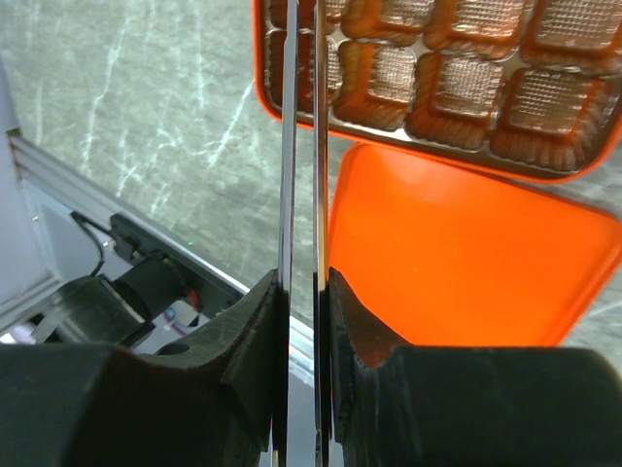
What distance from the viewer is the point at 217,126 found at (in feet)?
1.090

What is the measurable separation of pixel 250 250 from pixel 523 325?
25.3cm

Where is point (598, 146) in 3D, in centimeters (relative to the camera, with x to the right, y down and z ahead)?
(12.3, -3.7, 16.6)

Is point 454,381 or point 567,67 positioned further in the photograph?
point 567,67

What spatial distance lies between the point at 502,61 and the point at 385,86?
0.064 metres

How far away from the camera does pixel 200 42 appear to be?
0.977 feet

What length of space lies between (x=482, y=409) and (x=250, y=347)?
2.40 inches

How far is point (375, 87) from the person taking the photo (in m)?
0.231

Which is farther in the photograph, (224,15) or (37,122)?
(37,122)

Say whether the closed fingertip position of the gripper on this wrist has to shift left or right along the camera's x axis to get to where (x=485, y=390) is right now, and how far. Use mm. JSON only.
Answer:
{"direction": "right", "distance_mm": 19}

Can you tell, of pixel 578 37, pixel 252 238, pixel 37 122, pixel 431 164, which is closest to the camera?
pixel 578 37

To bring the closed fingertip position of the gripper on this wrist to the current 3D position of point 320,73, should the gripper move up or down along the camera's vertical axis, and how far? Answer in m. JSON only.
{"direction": "up", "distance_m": 0.072}

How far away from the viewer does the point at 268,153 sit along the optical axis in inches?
12.58

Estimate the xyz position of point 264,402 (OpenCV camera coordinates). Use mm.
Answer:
(-15, 47, 105)

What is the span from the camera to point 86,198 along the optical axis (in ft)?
1.610

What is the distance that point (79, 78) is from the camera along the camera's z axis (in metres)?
0.387

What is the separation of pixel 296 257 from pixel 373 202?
0.105 m

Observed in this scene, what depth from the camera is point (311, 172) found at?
0.308 metres

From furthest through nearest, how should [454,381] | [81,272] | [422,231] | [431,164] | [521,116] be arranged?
1. [81,272]
2. [422,231]
3. [431,164]
4. [521,116]
5. [454,381]

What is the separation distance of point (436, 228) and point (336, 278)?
0.167 m

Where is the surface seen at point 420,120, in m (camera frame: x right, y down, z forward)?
(0.058, -0.063, 0.215)

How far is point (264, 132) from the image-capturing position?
0.311 metres

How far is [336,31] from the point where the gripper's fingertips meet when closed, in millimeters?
141

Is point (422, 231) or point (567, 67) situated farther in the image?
point (422, 231)

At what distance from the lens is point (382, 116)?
22.1cm

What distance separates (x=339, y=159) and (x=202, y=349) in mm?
233

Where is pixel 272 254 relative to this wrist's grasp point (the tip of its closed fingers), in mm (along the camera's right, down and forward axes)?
(-40, 4, 228)
